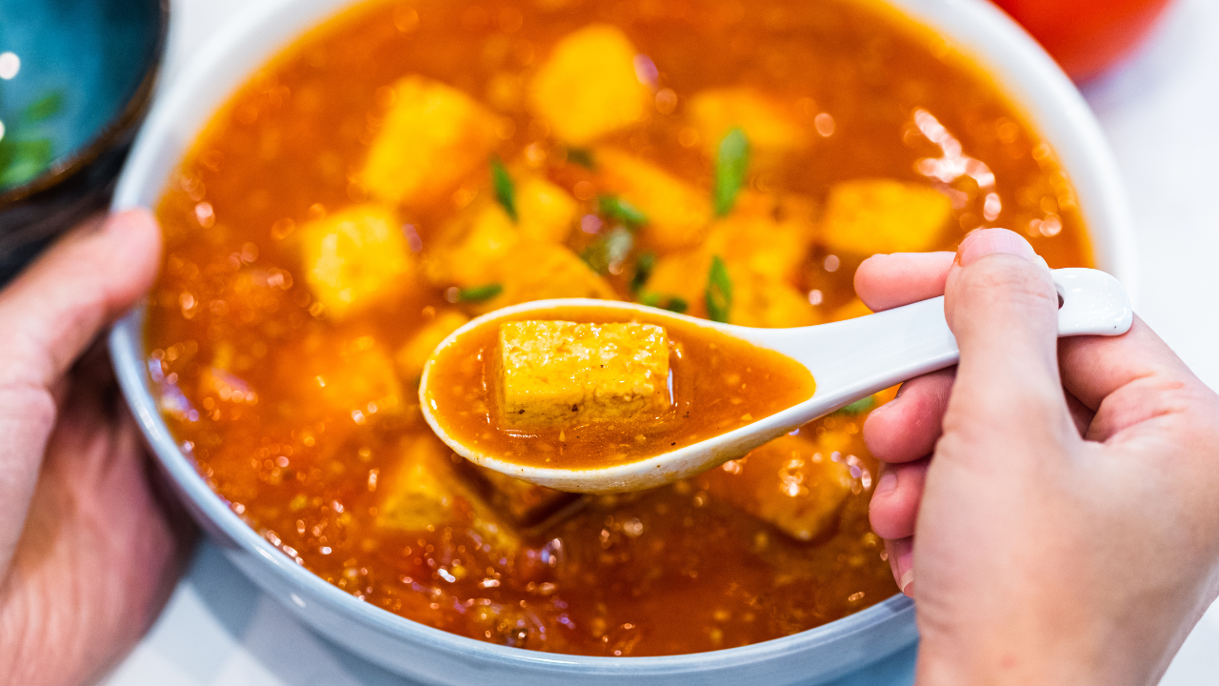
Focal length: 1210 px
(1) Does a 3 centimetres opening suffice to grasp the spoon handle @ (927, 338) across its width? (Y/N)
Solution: Y.
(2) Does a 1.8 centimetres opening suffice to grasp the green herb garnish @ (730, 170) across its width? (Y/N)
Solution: Y.
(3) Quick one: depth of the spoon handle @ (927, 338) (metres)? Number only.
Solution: 0.220
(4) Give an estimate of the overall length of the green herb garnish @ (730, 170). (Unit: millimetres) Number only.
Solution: 21
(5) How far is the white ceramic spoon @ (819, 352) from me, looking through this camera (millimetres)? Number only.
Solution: 228
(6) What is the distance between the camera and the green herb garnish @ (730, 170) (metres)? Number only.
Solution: 0.285
